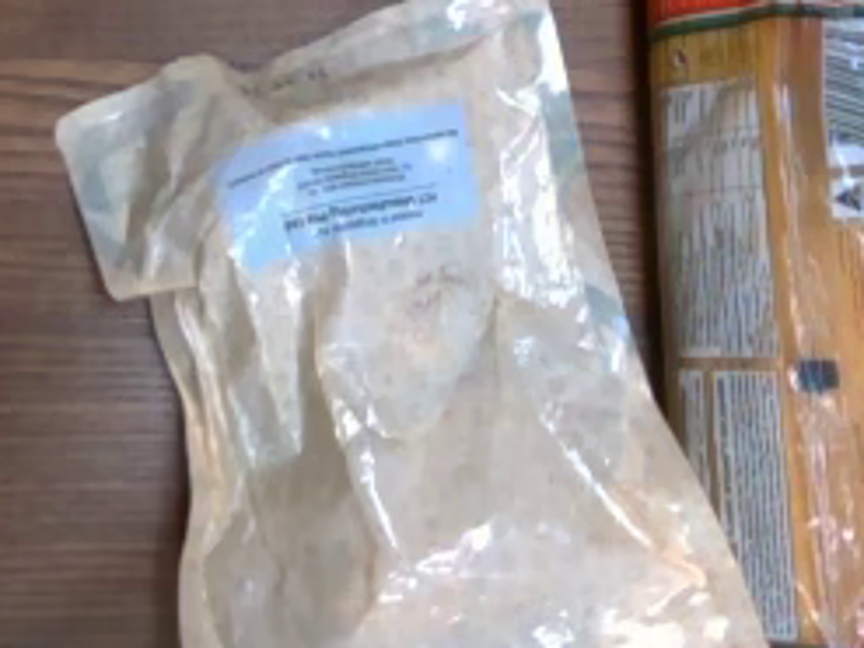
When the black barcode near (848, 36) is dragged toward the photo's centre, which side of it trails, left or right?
right

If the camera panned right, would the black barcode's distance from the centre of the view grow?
no

